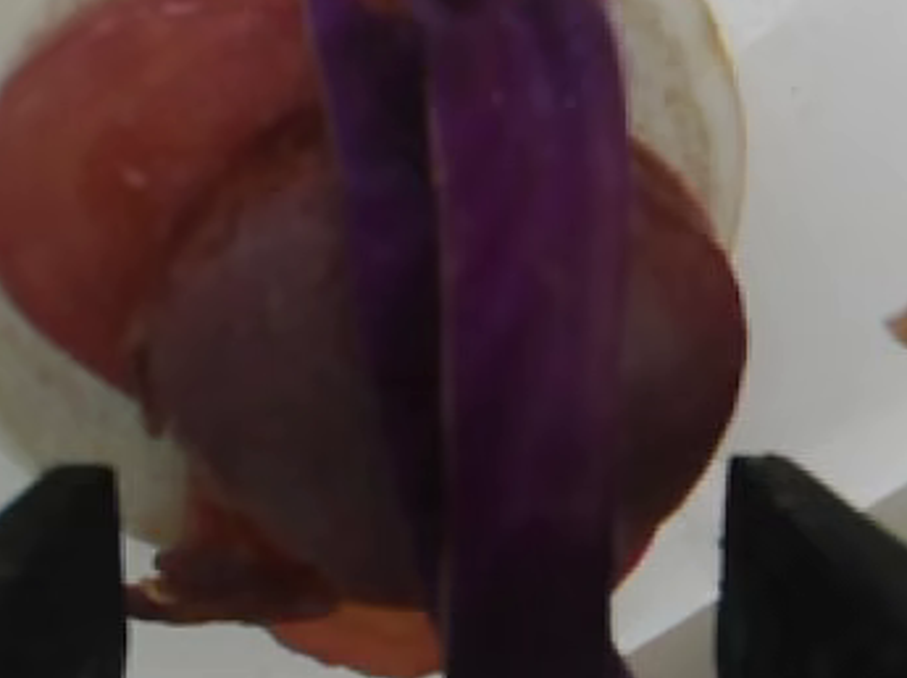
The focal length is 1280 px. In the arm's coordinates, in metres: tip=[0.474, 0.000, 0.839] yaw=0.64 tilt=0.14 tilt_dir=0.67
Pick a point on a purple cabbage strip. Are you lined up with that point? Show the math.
Purple cabbage strip: at (503, 421)
Where the gripper would land: (426, 555)
Error right in the image ~ 0.004 m
Error up in the image ~ 0.019 m
Image right, in the arm's axes = (cos(yaw), sin(yaw)) = (cos(0.64), sin(0.64)) = (0.802, 0.597)
Image up, in the arm's axes = (-sin(yaw), cos(yaw)) = (-0.597, 0.802)
Move = error right * image right + error up * image up = 0.004 * (0.802, 0.597) + 0.019 * (-0.597, 0.802) = (-0.008, 0.018) m
Goal = tip + move = (0.474, 0.000) + (-0.008, 0.018) = (0.466, 0.018) m
Length of the move = sqrt((-0.008)**2 + 0.018**2) = 0.01970 m
Lined up (within 0.02 m)? 0.01970 < 0.02, so yes
